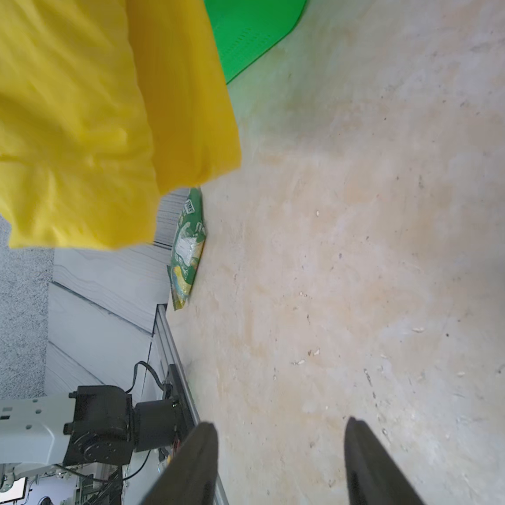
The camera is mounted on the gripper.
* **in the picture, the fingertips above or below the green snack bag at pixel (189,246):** Below
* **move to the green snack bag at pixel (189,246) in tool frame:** Left 15.6 cm, down 11.7 cm, forward 36.5 cm
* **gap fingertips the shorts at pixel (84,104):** 13.9 cm
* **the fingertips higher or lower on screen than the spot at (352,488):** Higher
